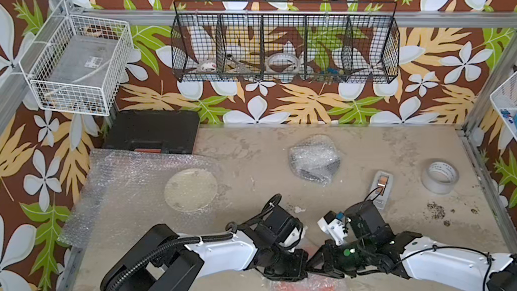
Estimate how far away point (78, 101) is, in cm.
80.9
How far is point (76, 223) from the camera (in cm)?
97.9
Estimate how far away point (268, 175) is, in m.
1.096
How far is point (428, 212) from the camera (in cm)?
102.5
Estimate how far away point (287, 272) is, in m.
0.818
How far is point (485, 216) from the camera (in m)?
1.028
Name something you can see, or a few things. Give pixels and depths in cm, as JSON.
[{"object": "black plastic case", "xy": [163, 131], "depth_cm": 121.0}]
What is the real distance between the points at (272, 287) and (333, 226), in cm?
20.4
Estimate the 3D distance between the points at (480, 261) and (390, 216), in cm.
48.7
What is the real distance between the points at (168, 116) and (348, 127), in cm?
60.3
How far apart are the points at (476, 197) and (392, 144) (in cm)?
28.8
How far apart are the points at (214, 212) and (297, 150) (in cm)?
31.5
